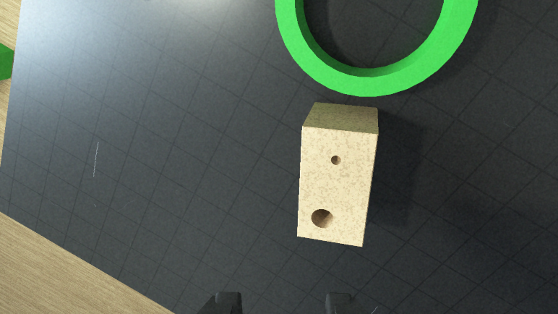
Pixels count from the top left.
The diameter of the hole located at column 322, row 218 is 1.3 centimetres.
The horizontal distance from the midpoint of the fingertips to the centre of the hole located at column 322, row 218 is 2.9 centimetres.
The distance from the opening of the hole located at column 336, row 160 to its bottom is 0.5 centimetres.
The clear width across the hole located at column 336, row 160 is 0.6 centimetres.
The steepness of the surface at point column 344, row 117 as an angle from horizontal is 90°.
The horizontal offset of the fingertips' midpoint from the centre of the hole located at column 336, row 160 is 1.2 centimetres.
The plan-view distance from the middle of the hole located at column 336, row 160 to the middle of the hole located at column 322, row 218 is 3.9 centimetres.
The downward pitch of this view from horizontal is 61°.
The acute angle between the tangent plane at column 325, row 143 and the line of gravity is 90°.
